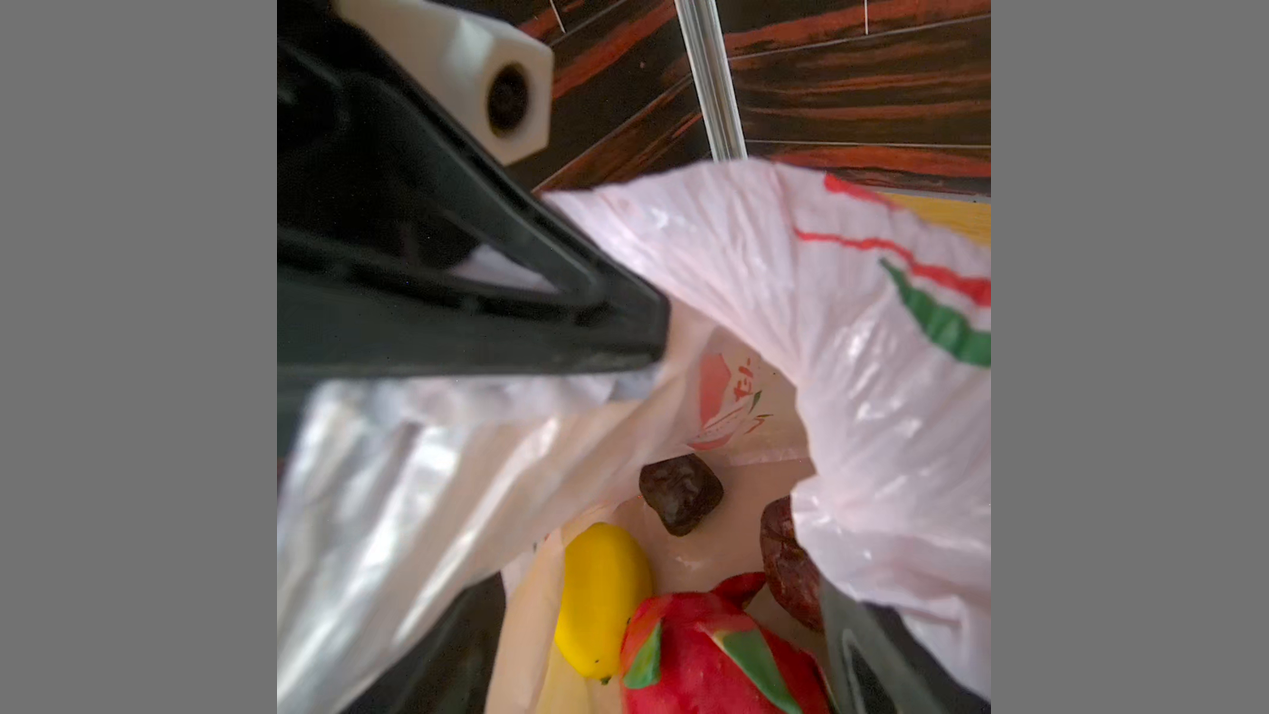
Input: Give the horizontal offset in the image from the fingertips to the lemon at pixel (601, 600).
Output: left 3 centimetres
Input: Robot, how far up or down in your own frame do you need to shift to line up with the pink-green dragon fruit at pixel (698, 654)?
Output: down 10 centimetres
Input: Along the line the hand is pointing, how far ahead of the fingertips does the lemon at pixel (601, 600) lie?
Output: 9 centimetres
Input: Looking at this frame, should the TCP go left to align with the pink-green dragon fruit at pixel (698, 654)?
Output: no
